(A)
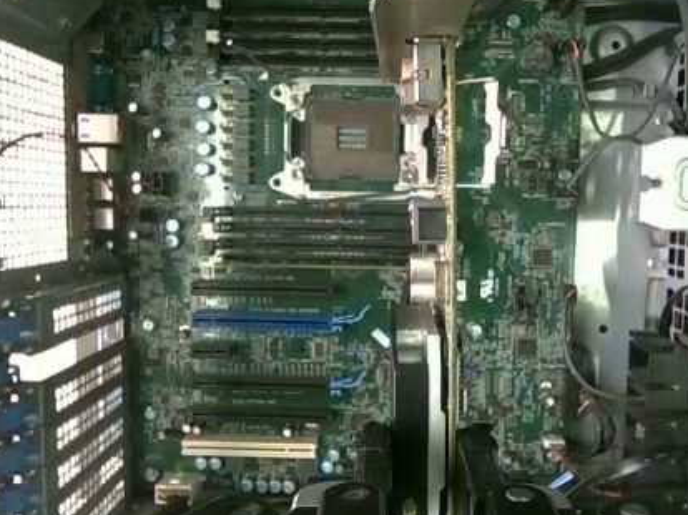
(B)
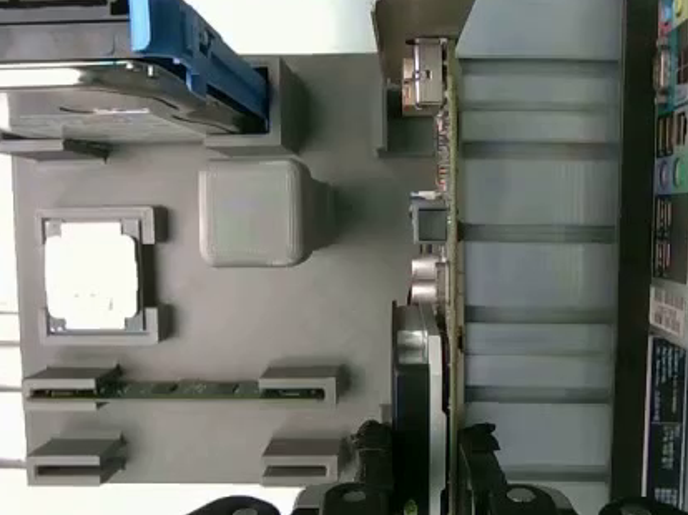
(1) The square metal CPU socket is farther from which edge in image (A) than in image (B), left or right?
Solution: left
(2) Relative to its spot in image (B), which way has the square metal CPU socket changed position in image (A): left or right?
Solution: right
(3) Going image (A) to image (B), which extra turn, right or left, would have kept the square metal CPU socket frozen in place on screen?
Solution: left
